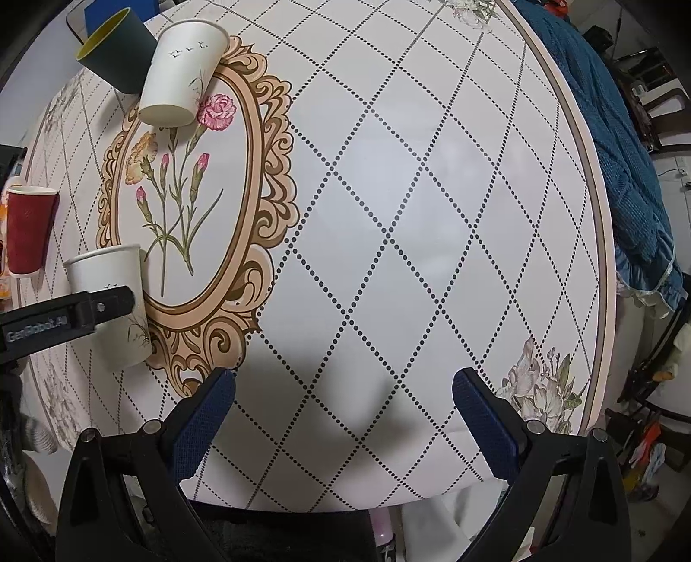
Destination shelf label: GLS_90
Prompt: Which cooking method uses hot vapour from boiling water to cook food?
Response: Steaming

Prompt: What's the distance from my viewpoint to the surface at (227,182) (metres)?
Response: ~0.18m

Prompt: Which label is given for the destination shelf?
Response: GLS_90

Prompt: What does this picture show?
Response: A robot gripper reaches over a patterned table with several cups grouped on its left side.

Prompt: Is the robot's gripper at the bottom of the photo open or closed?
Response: Open

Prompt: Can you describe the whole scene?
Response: A pale table surface with a dotted diamond pattern and an ornate oval floral design fills most of the view. Cups in white, red and dark green stand or lean on the left, where another dark robot part is also visible. An open black gripper with blue pads is at the bottom, and blue fabric and clutter lie beyond the table on the right.

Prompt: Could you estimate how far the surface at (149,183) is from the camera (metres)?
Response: ~0.18m

